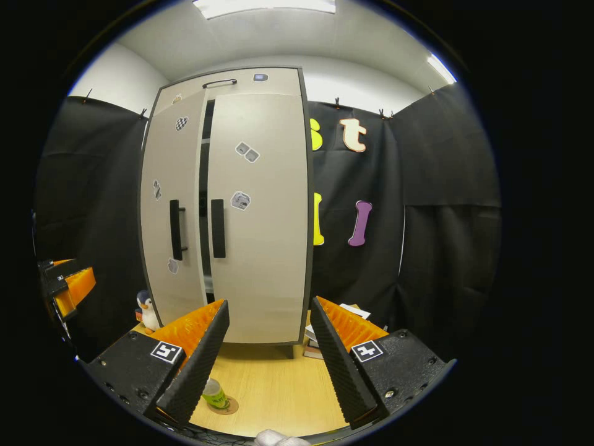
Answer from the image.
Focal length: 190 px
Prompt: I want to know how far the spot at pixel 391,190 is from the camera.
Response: Around 42.8 inches.

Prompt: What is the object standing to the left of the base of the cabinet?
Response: A toy penguin.

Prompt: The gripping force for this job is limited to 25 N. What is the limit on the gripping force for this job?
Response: 25 N.

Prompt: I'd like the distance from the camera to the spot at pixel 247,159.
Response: It's roughly 16.0 inches from the lens.

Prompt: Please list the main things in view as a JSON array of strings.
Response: ["cabinet", "door handles", "stickers", "black curtains", "colourful letters", "toy penguin", "green cup-like object", "wooden surface", "gripper fingers", "ceiling lights"]

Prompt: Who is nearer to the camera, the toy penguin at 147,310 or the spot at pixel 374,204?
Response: I'd say the toy penguin at 147,310.

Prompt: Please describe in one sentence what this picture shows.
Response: A wide-angle view from a robotic gripper shows a pale two-door cabinet on a wooden surface, surrounded by black curtains with colourful letters hung on them.

